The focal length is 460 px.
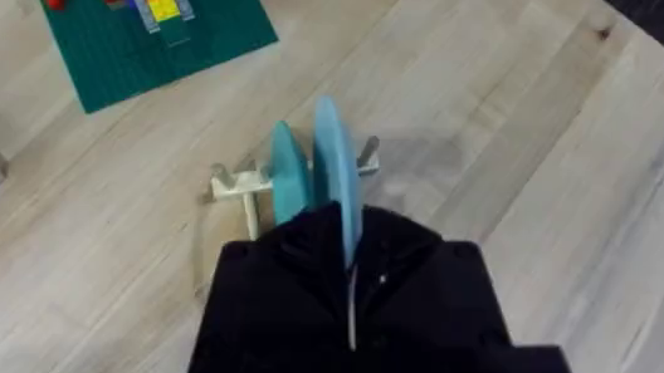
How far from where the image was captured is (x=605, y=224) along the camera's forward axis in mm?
372

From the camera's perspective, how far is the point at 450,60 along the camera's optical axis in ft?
1.283

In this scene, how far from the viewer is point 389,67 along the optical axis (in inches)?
15.19

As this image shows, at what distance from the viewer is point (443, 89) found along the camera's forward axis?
385mm

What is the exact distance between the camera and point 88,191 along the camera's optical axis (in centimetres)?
34.8

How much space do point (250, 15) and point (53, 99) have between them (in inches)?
6.58

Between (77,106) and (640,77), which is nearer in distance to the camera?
(77,106)

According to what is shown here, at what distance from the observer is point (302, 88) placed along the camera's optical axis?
377mm

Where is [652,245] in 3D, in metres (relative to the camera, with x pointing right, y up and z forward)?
(0.264, -0.049, 0.372)

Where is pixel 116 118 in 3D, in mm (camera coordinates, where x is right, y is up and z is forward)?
(-167, 53, 360)

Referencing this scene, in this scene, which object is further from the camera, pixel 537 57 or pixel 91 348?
pixel 537 57

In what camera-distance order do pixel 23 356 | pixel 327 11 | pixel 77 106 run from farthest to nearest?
pixel 327 11 > pixel 77 106 > pixel 23 356

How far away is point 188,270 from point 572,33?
385 millimetres

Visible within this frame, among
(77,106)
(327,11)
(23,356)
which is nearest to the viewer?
(23,356)

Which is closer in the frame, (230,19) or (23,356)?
(23,356)

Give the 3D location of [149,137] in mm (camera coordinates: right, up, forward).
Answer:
(-141, 38, 359)

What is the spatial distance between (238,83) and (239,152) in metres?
0.058

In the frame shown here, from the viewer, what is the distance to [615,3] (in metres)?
1.466

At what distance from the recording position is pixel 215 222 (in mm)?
350

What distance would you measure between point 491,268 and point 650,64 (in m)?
0.244

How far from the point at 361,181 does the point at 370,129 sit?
44 mm

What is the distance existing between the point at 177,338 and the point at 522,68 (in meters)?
0.353

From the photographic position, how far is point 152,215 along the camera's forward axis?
1.143 ft
